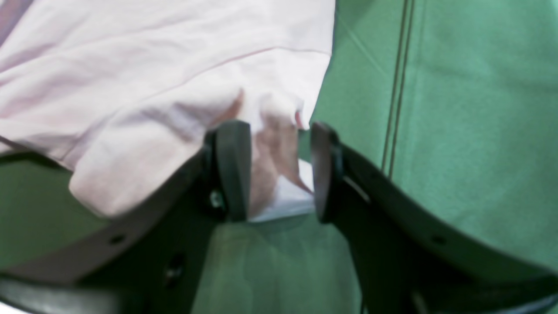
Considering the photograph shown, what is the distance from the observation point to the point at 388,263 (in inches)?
2.57

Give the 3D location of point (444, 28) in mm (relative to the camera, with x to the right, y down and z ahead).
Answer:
(141, -110, 202)

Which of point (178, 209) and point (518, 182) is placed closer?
point (178, 209)

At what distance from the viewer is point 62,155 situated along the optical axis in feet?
0.61

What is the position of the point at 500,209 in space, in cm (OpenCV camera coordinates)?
(16.4, 3.9, 17.6)

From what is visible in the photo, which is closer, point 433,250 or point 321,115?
point 433,250

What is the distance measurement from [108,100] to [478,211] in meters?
0.30

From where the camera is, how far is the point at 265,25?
0.20 meters

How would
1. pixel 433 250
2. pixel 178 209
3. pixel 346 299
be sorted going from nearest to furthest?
pixel 433 250 → pixel 178 209 → pixel 346 299

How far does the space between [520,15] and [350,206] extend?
0.26 meters

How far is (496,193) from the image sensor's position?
0.18 meters

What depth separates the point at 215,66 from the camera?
0.20m

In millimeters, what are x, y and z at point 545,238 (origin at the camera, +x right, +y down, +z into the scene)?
(195, 59, 171)

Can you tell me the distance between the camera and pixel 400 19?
0.20 m

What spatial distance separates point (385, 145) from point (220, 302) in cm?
17.0

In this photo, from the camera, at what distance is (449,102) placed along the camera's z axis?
19.1cm

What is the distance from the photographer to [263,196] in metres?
0.15

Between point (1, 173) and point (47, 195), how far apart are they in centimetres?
4.7

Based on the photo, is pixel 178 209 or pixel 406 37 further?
pixel 406 37

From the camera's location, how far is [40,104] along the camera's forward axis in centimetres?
19.4

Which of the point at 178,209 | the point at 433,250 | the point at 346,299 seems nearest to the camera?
the point at 433,250

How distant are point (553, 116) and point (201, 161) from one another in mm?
267

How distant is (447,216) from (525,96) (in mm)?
119
